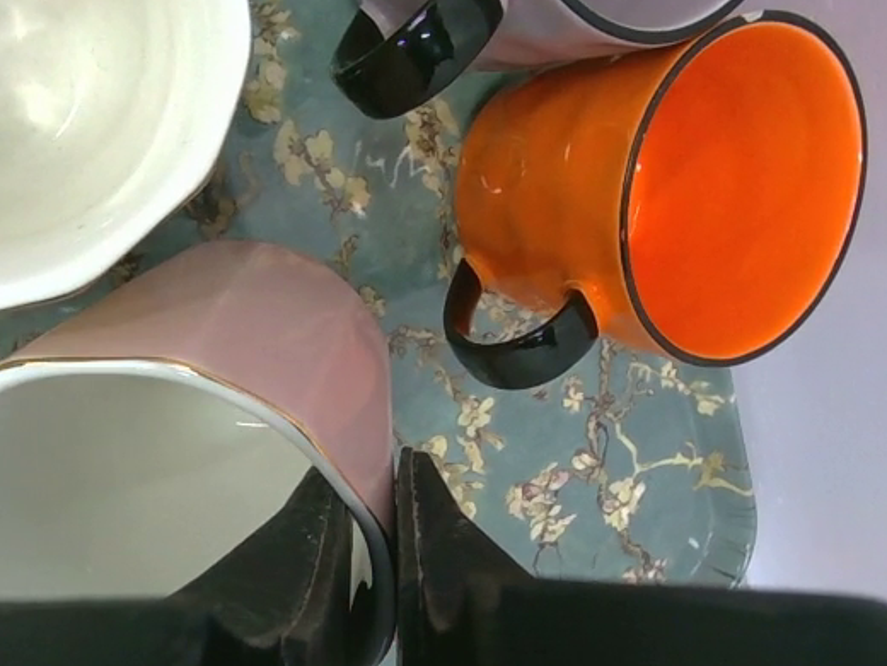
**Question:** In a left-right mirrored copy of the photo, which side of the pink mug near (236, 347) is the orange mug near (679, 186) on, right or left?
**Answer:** left

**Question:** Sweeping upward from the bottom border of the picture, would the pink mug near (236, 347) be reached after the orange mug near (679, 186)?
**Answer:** no

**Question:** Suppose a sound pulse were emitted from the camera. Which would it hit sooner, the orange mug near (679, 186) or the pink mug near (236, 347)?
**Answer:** the pink mug

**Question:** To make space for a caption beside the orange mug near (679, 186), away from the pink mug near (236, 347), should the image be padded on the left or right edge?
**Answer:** right

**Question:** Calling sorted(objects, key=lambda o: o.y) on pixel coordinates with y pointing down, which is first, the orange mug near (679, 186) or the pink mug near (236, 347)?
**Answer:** the orange mug

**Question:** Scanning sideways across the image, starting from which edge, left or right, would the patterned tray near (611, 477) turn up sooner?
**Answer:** right

